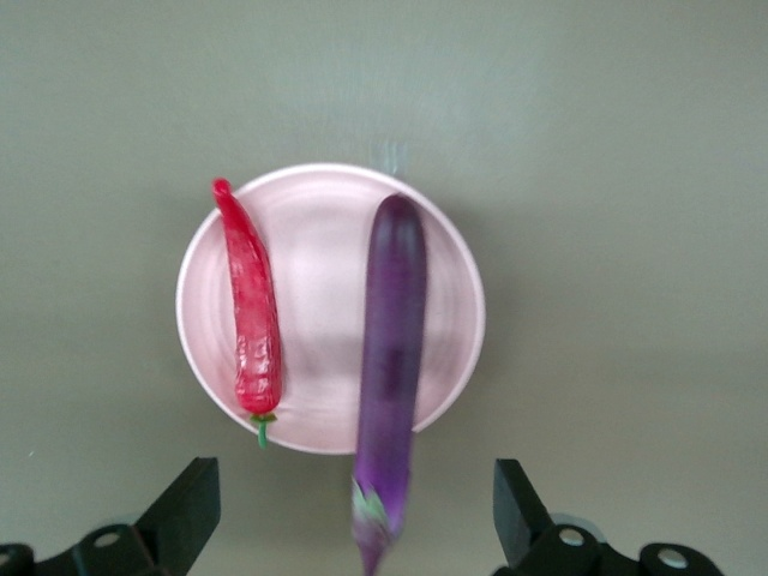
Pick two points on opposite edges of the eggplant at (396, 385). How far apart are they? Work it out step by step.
True size ≈ 3.6 cm
Edges: (361, 383), (416, 387)
Size in pixels = √((416 − 361)² + (387 − 383)²) = 55 px
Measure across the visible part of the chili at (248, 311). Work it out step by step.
True size ≈ 2.8 cm
Edges: (233, 313), (276, 308)
Size in pixels = √((276 − 233)² + (313 − 308)²) = 43 px
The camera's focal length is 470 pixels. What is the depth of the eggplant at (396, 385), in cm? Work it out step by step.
Depth = focal length × true size / size in pixels = 470 × 3.6 / 55 = 30.8 cm
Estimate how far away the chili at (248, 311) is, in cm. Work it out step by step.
Depth = focal length × true size / size in pixels = 470 × 2.8 / 43 = 30.6 cm
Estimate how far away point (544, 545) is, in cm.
10.2
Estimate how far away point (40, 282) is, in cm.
32.8
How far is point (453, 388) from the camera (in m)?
0.32
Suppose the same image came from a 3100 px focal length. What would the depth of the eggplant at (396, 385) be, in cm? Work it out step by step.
Depth = focal length × true size / size in pixels = 3100 × 3.6 / 55 = 202.9 cm
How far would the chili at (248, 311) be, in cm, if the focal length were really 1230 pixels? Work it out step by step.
Depth = focal length × true size / size in pixels = 1230 × 2.8 / 43 = 80.1 cm
